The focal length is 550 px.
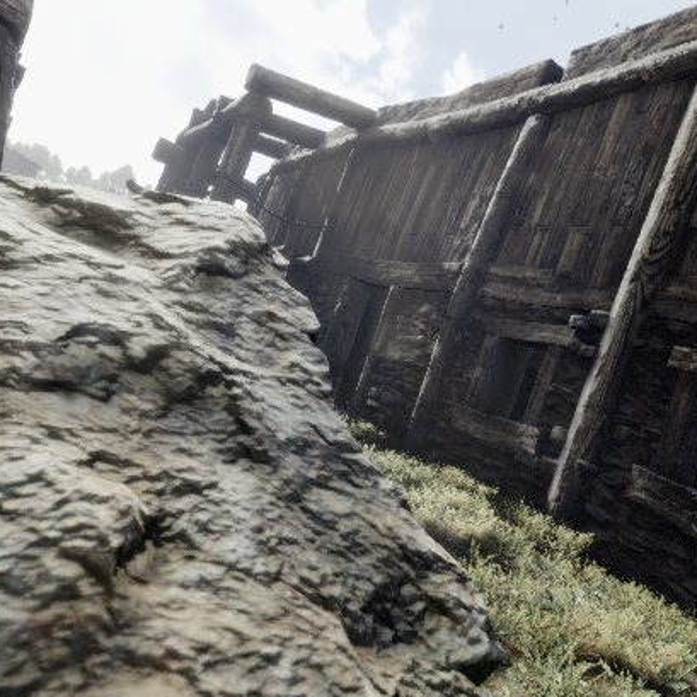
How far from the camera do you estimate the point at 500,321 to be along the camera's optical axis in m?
6.43

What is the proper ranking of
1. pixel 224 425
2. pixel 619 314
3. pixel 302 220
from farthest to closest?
1. pixel 302 220
2. pixel 619 314
3. pixel 224 425

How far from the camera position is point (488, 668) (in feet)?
3.02

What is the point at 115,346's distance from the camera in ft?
3.93

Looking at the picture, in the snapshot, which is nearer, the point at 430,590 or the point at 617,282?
the point at 430,590

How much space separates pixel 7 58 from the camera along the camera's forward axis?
19.4ft

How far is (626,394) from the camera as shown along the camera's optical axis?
15.9 feet

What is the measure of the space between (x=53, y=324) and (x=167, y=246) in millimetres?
671

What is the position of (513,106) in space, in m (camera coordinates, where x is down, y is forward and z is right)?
(-3.24, 7.67, 2.28)

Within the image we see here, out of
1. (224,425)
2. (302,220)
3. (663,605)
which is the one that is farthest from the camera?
(302,220)

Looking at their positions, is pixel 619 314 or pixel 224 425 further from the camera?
pixel 619 314

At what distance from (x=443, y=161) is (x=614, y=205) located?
364 centimetres

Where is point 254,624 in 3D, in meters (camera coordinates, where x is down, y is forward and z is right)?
(0.38, 0.74, -0.13)

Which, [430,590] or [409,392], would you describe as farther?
[409,392]

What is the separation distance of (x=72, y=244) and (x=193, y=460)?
0.91m

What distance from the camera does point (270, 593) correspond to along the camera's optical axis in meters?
0.80

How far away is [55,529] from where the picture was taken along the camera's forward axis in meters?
0.72

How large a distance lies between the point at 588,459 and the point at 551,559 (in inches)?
42.9

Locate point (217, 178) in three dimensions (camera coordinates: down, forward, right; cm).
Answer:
(-288, 1035, -220)

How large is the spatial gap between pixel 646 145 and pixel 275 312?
5.60 m

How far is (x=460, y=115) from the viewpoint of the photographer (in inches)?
342

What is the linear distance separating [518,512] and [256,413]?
4.03 metres

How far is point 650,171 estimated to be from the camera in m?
5.52
